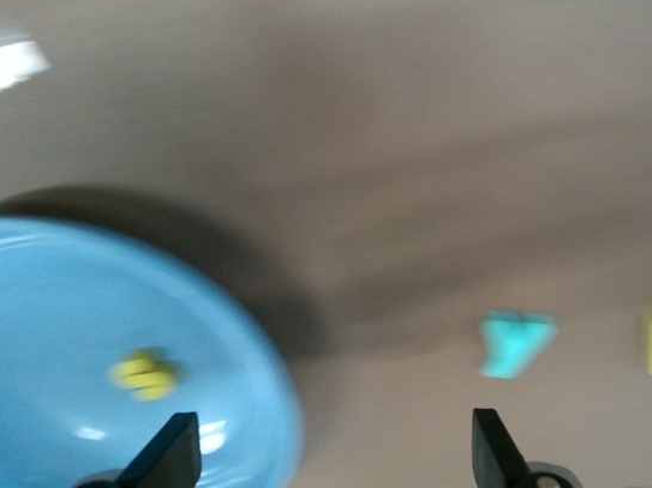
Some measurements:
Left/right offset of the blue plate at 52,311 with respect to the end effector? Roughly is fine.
0.13 m to the left
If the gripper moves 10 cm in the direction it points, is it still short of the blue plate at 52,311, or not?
no
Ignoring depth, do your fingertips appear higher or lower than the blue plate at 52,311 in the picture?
lower
